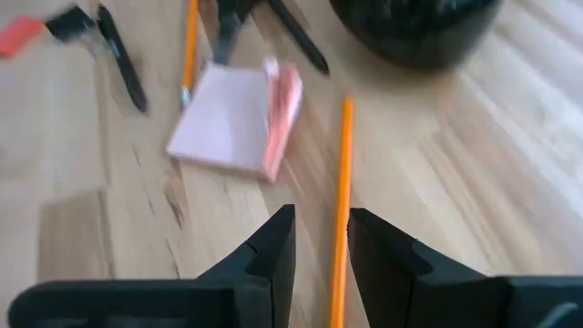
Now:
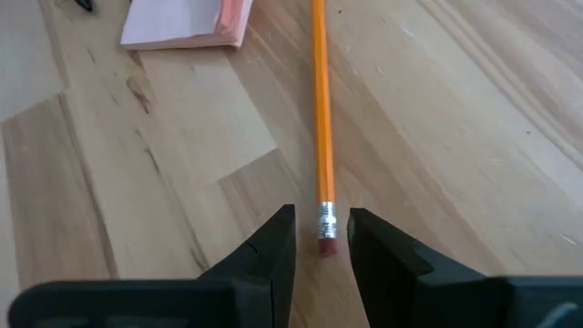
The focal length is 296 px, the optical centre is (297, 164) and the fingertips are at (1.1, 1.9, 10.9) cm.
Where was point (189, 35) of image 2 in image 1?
[230, 159]
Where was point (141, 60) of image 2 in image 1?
[181, 171]
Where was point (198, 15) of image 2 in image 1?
[242, 146]
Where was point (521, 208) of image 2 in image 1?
out of view
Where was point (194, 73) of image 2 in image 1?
[227, 194]
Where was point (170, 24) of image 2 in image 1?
[214, 145]
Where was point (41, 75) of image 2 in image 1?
[87, 165]
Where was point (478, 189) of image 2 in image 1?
out of view
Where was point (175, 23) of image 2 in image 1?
[218, 146]
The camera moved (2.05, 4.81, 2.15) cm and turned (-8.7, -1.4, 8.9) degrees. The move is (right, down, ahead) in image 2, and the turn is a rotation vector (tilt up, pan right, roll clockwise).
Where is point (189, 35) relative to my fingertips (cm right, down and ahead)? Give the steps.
Match in image 1: (230, 159)
Lens distortion: small
With the camera's turn undone = (230, 159) rotated by (8.7, 1.4, -8.9) degrees = (233, 124)
Disparity in y = 124 − 35 = 89 px
Pixels from centre = 124 − 164 = -40 px
Depth = (focal length × move down − pixels from centre × move ahead) / disparity = (296 × 4.81 − (-40) × 2.15) / 89 = (1423.76 − (-86)) / 89 = 1509.76 / 89 = 17.0 cm
Right of the camera = (x − centre x) × depth / focal length = (189 − 297) × 17.0 / 296 = -6.2 cm
Down from the camera = (y − centre y) × depth / focal length = (35 − 164) × 17.0 / 296 = -7.4 cm
Offset = (right, down, depth) − fingertips = (-6.2, -7.4, 17.0) − (1.1, 1.9, 10.9) = (-7.3, -9.3, 6.1) cm
If I closed now, would that point be between the fingertips? no
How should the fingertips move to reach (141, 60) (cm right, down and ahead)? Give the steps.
Match in image 1: (181, 171)
Lens distortion: small
With the camera's turn undone = (181, 171) rotated by (8.7, 1.4, -8.9) degrees = (188, 143)
Disparity in y = 143 − 60 = 83 px
Pixels from centre = 143 − 164 = -21 px
Depth = (focal length × move down − pixels from centre × move ahead) / disparity = (296 × 4.81 − (-21) × 2.15) / 83 = (1423.76 − (-45.15)) / 83 = 1468.91 / 83 = 17.7 cm
Right of the camera ≈ -9.5 cm
Down from the camera ≈ -6.3 cm
Offset = (right, down, depth) − fingertips = (-9.5, -6.3, 17.7) − (1.1, 1.9, 10.9) = (-10.6, -8.2, 6.8) cm
If I closed now, would that point be between the fingertips? no
